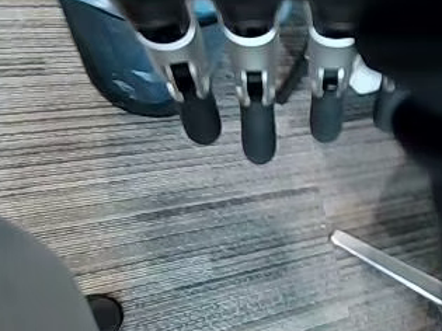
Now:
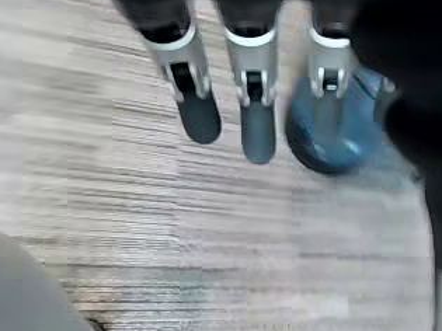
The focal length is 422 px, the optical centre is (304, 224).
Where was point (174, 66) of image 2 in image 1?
on the gripper
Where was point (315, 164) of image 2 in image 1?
[126, 101]
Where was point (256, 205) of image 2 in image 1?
[62, 169]
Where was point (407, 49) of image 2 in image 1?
on the gripper
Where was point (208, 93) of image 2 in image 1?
on the gripper
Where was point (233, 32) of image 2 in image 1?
on the gripper
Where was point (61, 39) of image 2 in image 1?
out of view
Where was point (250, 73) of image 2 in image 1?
on the gripper
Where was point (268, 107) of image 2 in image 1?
on the gripper
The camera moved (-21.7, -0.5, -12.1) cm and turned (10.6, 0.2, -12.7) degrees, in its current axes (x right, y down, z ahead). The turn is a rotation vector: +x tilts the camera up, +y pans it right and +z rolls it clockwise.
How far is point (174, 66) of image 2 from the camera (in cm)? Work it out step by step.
Match in image 1: it moves with the camera, so can't triangulate
Depth by eye: about 13.8 cm
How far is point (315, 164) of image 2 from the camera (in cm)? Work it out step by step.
Match in image 1: (126, 101)
Lens distortion: small
Corrected for the turn = (126, 101) rotated by (-10.6, -0.2, 12.7) degrees = (154, 147)
Shift in x = 154 - 315 = -161 px
Pixels from centre = 154 - 304 = -150 px
Depth = (focal length * move right - pixels from centre * move ahead) / shift = (422 * (-21.7) - (-150) * (-12.1)) / (-161) = (-9157.4 - 1815) / (-161) = -10972.4 / (-161) = 68.2 cm
